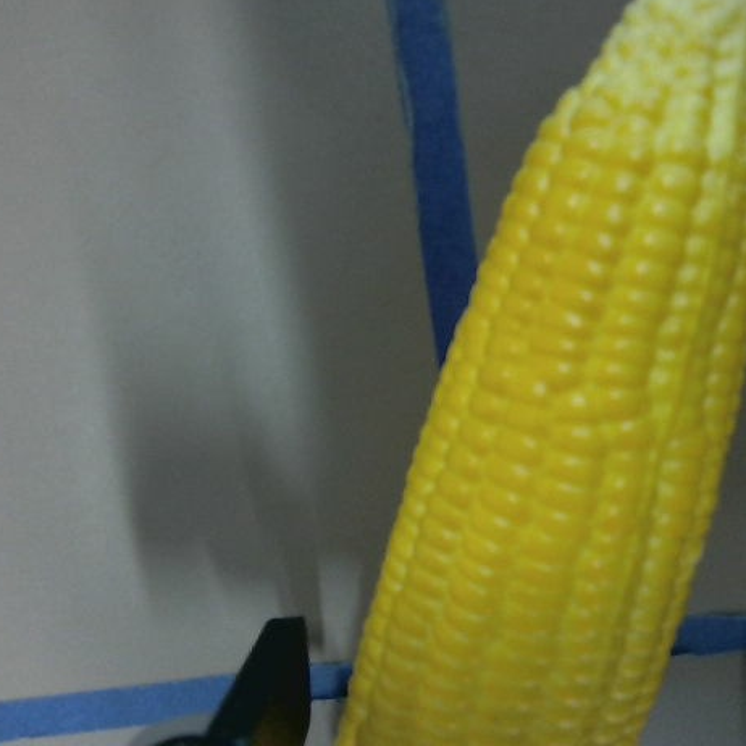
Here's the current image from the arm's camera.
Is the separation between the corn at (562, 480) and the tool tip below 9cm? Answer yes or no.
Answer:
yes
